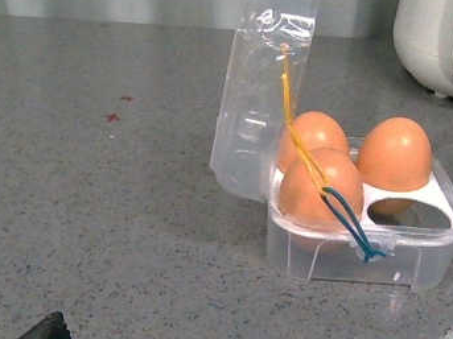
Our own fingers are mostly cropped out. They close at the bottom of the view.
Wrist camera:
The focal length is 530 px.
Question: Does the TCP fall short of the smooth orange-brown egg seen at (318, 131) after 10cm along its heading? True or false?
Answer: true

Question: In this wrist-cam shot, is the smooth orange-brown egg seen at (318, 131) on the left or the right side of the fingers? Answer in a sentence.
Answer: The lateral correction needed for the smooth orange-brown egg seen at (318, 131) is to the right.

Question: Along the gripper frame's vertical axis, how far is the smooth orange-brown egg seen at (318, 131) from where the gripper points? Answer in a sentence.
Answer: The up/down offset of the smooth orange-brown egg seen at (318, 131) from the tool axis, in the gripper frame, is 3.0cm down.

